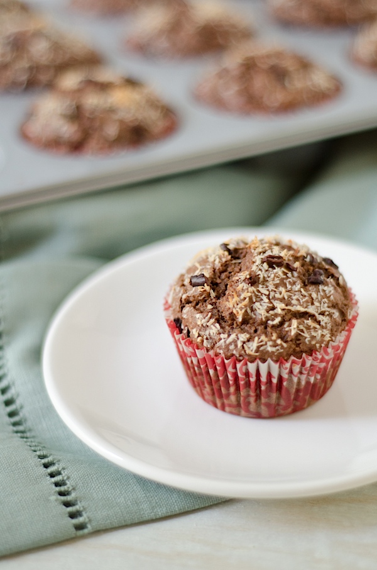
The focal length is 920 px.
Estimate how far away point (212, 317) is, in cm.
34.5
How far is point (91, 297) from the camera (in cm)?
40.3
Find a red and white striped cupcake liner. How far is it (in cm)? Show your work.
Pixel: (260, 375)
Opposite edges: (188, 377), (335, 375)
Apparent size = sqrt((335 - 188)^2 + (377 - 375)^2) = 147 px
Actual size: about 5.6 cm
Distance from the camera = focal length * actual size / apparent size = 920 * 5.6 / 147 = 35.0 cm
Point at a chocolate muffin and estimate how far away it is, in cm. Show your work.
Pixel: (261, 326)
Opposite edges: (167, 312), (348, 337)
Apparent size = sqrt((348 - 167)^2 + (337 - 312)^2) = 183 px
Actual size: about 6.9 cm
Distance from the camera = focal length * actual size / apparent size = 920 * 6.9 / 183 = 34.7 cm
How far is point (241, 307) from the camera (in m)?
0.340
